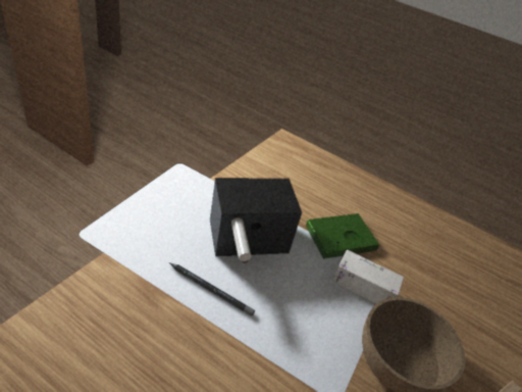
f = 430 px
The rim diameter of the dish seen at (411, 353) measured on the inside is 116 millimetres.
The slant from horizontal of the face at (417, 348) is 0 deg.
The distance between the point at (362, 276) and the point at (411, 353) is 117 millimetres.
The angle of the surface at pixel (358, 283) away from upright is 1 deg.
